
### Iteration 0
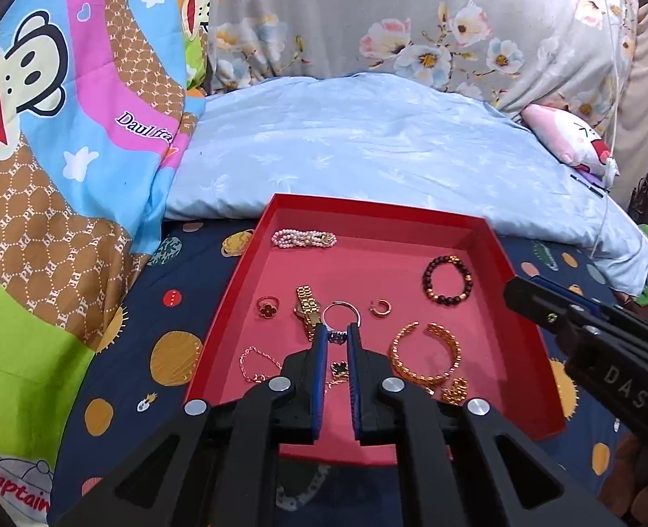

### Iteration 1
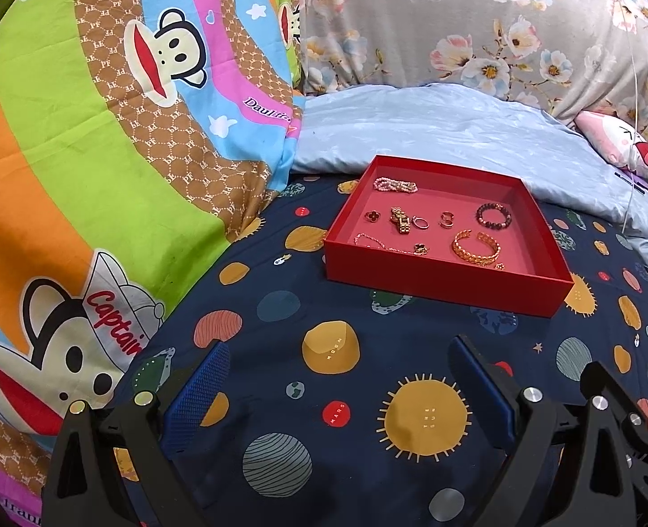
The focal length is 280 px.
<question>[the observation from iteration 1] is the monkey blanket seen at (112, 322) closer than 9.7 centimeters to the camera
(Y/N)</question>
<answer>N</answer>
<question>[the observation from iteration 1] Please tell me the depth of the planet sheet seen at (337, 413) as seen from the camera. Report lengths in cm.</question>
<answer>17.5 centimeters</answer>

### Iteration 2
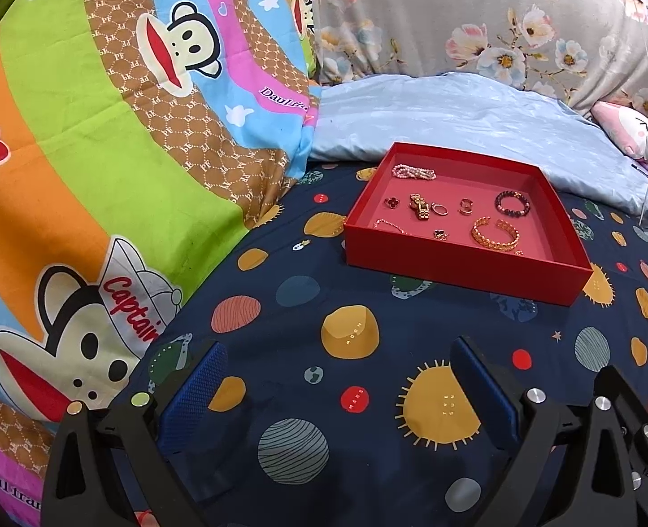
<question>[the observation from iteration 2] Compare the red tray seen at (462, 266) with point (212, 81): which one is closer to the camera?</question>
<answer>The red tray seen at (462, 266)</answer>
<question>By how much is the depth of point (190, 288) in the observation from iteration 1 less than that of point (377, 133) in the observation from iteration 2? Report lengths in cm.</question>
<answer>16.8 centimeters</answer>
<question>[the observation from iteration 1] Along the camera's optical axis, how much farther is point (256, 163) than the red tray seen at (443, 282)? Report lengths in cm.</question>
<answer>17.2 centimeters</answer>
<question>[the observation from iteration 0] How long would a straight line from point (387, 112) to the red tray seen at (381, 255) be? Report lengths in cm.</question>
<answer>53.1 centimeters</answer>
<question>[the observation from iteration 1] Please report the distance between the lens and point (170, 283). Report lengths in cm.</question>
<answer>25.7 centimeters</answer>
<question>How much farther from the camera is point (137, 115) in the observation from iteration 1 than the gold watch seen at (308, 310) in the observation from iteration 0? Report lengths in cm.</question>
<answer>4.4 centimeters</answer>
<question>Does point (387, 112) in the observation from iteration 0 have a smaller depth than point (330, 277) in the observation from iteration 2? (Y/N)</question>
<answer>N</answer>
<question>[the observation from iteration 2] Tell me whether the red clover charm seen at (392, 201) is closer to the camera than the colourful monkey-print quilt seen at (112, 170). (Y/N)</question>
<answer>N</answer>
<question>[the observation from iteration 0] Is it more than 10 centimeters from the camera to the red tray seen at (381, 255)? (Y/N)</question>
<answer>Y</answer>
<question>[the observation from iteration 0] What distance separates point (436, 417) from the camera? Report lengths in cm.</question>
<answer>6.1 centimeters</answer>
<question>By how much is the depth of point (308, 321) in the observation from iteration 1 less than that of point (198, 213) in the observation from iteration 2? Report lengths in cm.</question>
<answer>4.1 centimeters</answer>
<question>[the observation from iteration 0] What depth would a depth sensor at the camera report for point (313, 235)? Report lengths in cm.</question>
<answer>29.2 centimeters</answer>
